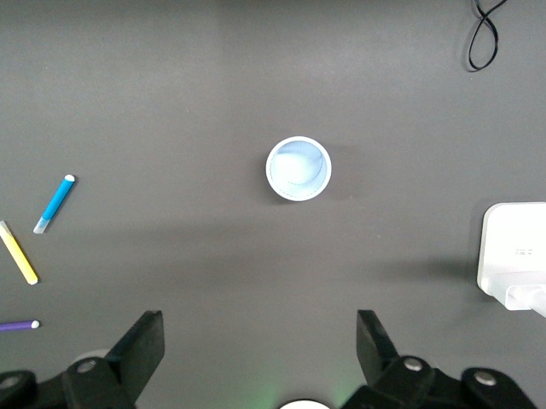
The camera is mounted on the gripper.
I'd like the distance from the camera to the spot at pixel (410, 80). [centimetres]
51.7 cm.
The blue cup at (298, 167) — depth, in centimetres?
54.5 cm.
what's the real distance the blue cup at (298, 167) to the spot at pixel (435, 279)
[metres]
0.323 m.
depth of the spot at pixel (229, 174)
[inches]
22.3 in.
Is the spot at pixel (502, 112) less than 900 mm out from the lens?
Yep.
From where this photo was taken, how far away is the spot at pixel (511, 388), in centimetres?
9.2 cm.
